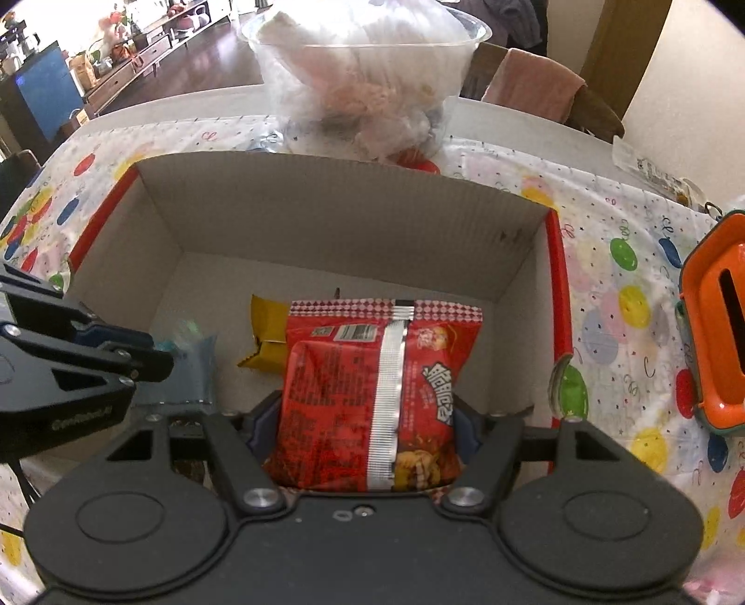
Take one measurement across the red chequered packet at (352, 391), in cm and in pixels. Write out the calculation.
Actual size: about 6.4 cm
Opposite edges: (285, 382), (452, 406)
Size in pixels = sqrt((452 - 285)^2 + (406 - 382)^2) = 169 px
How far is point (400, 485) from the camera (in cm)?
10.8
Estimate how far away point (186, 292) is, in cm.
26.5
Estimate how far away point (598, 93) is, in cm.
137.5
